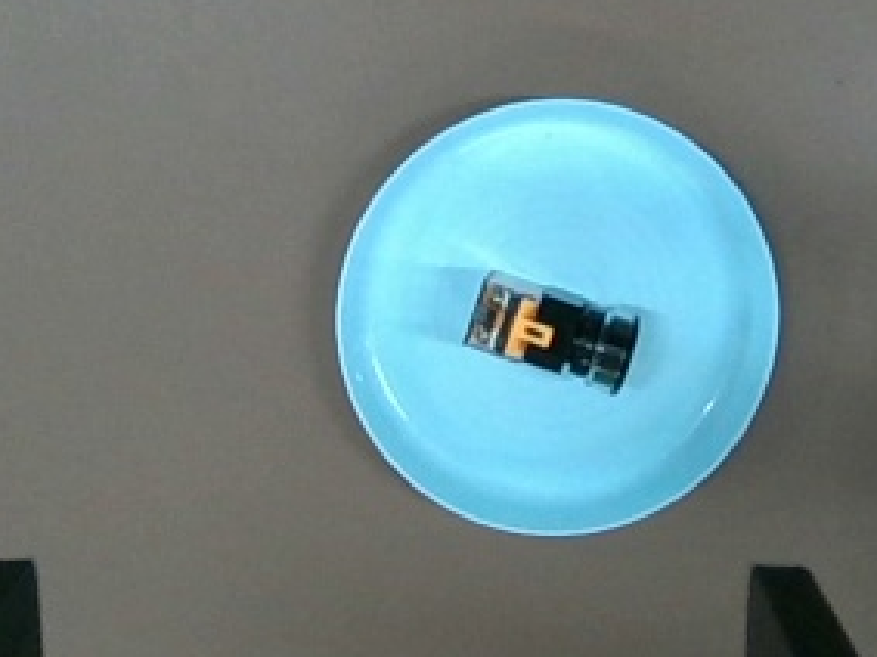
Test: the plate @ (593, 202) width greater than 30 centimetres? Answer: No.
